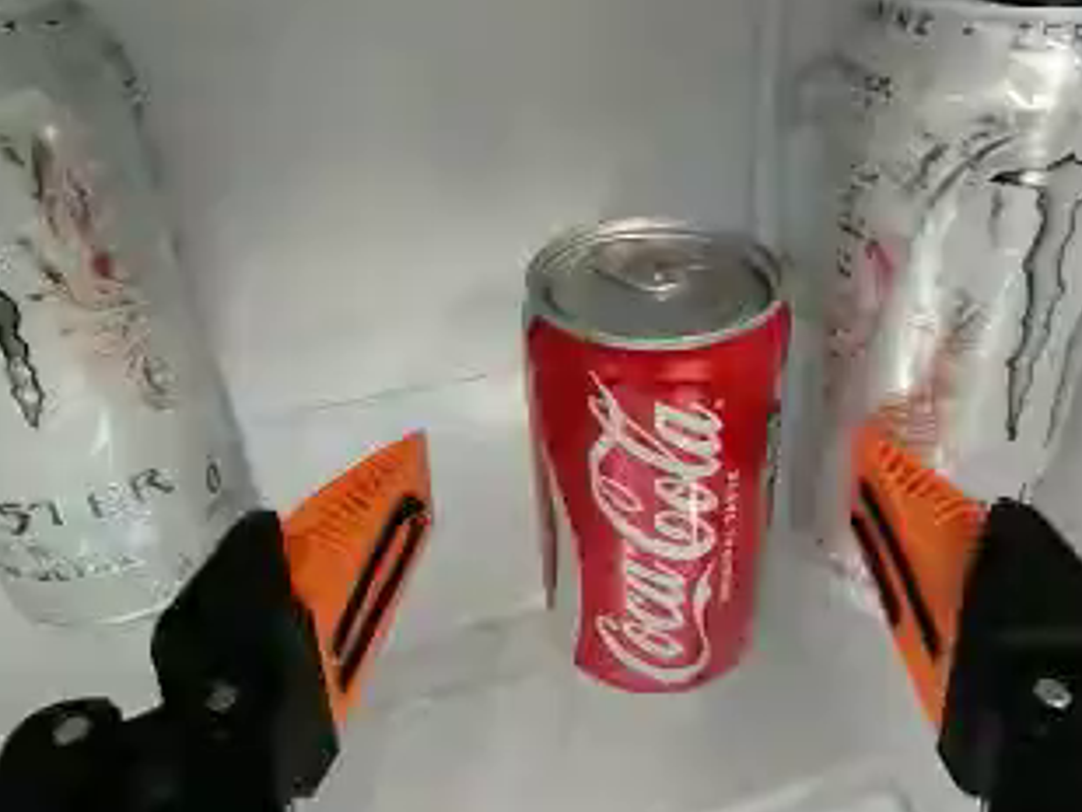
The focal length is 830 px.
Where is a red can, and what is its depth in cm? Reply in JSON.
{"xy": [705, 481], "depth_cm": 16.8}
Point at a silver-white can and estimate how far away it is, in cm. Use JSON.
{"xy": [26, 292], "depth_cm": 17.2}
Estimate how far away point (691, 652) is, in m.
0.194
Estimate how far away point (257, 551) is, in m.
0.131
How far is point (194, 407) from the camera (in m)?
0.214
